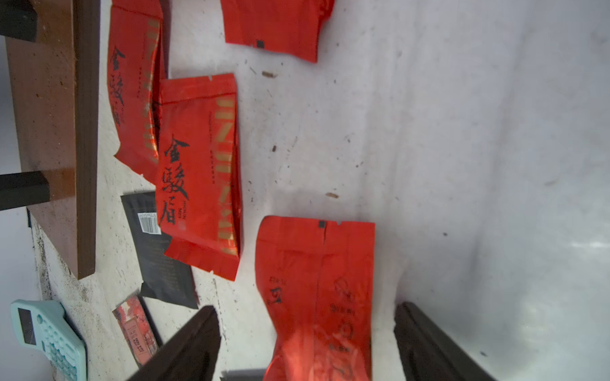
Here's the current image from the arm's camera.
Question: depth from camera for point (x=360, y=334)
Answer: About 9 cm

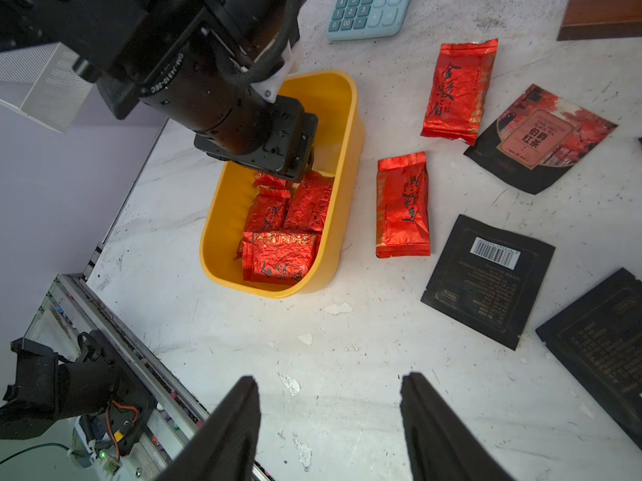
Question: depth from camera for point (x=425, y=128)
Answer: About 29 cm

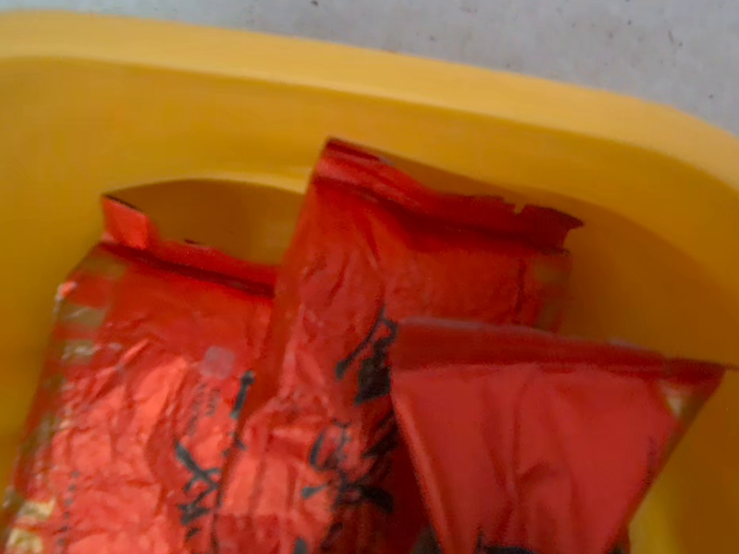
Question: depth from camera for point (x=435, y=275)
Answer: About 9 cm

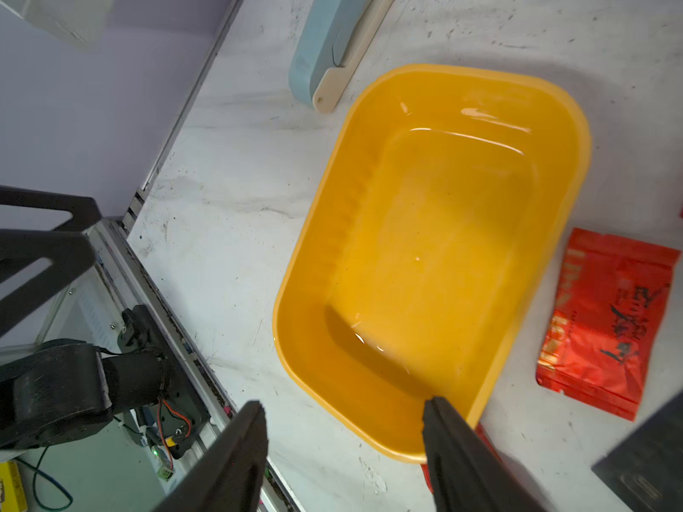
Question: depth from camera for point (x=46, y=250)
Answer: About 12 cm

